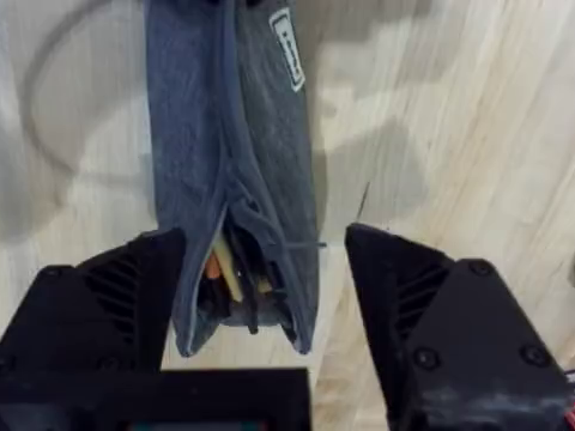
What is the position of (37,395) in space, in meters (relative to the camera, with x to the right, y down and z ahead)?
(-0.058, 0.042, 0.099)

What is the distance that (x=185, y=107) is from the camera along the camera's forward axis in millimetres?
208

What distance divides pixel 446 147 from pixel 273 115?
0.155 m

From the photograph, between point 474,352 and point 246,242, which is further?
point 246,242

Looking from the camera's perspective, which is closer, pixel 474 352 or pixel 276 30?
pixel 474 352

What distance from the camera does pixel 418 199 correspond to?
317 mm

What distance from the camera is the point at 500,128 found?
29.6 cm

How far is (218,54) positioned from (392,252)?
0.339 ft

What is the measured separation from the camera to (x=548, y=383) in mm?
107

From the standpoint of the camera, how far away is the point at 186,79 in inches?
7.99

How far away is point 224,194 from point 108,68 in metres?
0.122

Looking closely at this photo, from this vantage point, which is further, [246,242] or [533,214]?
[533,214]

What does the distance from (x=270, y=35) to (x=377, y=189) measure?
146mm

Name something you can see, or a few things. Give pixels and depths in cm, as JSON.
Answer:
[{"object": "zipper", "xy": [232, 180], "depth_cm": 19.3}, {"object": "pens", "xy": [223, 274], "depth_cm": 28.0}]

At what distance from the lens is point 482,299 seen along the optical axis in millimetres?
132

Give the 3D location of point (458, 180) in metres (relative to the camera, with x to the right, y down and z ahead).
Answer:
(0.119, -0.025, 0.312)

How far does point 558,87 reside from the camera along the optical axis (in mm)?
286

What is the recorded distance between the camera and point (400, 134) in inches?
11.47
